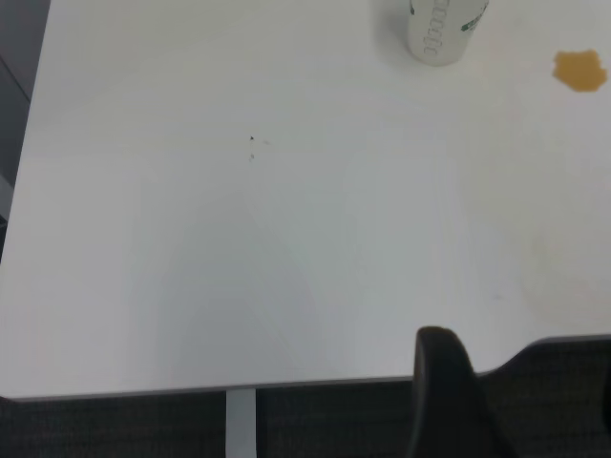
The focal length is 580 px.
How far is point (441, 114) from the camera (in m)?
0.570
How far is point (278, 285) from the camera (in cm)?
49.5
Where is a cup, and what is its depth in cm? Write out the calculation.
Pixel: (441, 31)
Endpoints: (407, 33), (473, 33)
Size in the image = 473 − 407 = 66 px
Physical size ≈ 6.3 cm
Depth = focal length × physical size / size in the image = 580 × 6.3 / 66 = 55.4 cm
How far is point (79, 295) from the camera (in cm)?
49.4
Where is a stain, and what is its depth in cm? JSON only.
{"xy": [579, 70], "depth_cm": 59.1}
